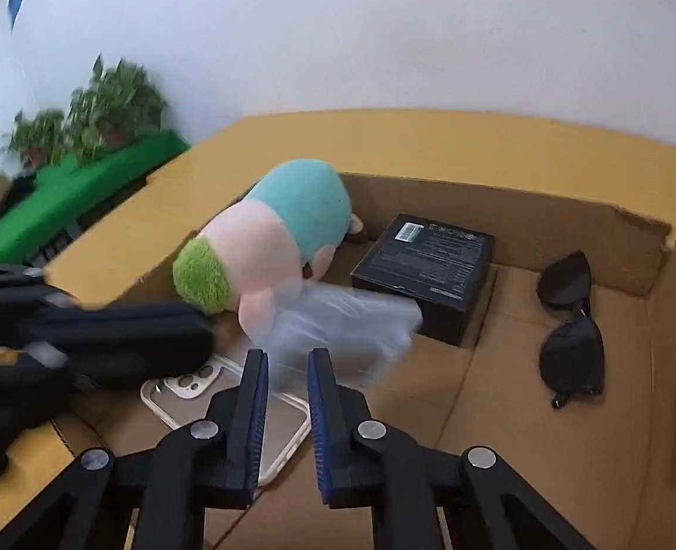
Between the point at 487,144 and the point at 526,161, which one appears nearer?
the point at 526,161

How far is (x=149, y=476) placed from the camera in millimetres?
58

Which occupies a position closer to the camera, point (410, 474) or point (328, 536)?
point (410, 474)

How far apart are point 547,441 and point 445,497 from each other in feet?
0.626

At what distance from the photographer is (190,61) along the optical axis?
3.020ft

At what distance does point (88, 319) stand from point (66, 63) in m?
1.887

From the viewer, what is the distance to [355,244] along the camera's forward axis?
0.398 meters

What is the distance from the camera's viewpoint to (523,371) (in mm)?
246

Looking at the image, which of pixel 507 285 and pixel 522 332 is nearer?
pixel 522 332

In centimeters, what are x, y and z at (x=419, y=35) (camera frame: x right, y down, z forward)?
(19.4, -50.7, 64.5)

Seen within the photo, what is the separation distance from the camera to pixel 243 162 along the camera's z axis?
67.9 centimetres

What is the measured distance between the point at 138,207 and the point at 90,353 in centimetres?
65.9

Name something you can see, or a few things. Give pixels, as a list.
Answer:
- box (662, 326)

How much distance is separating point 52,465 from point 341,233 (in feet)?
1.196

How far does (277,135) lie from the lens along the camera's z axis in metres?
0.779

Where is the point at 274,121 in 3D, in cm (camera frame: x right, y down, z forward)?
(-15.9, -40.1, 87.7)

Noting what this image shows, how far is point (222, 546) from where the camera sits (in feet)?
0.587

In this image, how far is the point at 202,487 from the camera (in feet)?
0.207
